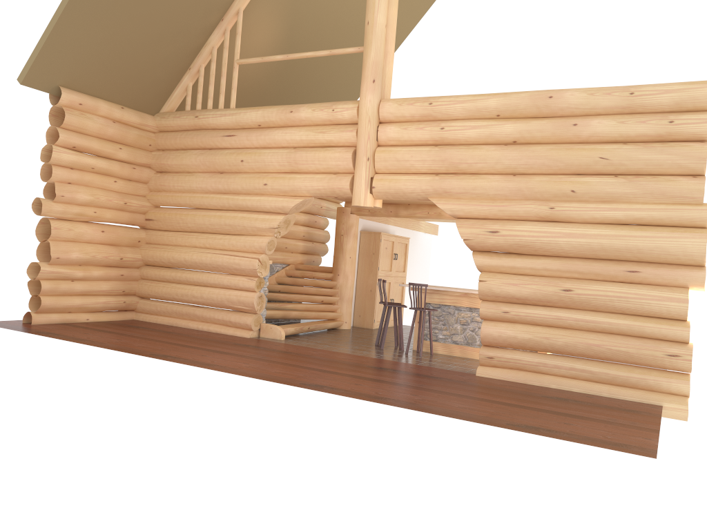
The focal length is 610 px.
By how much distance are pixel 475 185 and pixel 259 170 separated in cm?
437

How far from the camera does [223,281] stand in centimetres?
1208

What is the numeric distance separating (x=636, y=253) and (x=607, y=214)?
69 centimetres

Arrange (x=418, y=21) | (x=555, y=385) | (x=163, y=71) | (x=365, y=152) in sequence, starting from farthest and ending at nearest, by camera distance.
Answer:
1. (x=418, y=21)
2. (x=163, y=71)
3. (x=365, y=152)
4. (x=555, y=385)

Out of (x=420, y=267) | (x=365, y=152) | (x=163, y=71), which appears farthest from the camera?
(x=420, y=267)

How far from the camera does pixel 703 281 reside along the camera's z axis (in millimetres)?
8311

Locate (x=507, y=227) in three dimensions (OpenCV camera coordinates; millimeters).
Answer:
(2386, -582, 9468)

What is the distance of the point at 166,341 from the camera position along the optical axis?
10.5 metres

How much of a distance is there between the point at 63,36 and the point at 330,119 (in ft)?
15.7

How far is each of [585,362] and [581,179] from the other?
2688 mm

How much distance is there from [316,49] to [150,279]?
22.5 feet

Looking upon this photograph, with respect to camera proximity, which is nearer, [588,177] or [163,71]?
[588,177]

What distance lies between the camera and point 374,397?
737 centimetres

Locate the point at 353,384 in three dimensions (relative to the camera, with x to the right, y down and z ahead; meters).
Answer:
(0.00, 1.58, 8.06)

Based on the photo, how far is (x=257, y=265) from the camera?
1168cm

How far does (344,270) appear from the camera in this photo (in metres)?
14.6

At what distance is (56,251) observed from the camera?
37.2ft

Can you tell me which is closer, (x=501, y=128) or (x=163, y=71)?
(x=501, y=128)

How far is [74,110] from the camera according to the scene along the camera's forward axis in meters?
11.5

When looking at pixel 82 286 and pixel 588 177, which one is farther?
pixel 82 286

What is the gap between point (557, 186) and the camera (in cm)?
916

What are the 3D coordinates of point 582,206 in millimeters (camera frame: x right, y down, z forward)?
(3379, -861, 9039)

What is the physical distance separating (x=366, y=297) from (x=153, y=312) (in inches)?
201
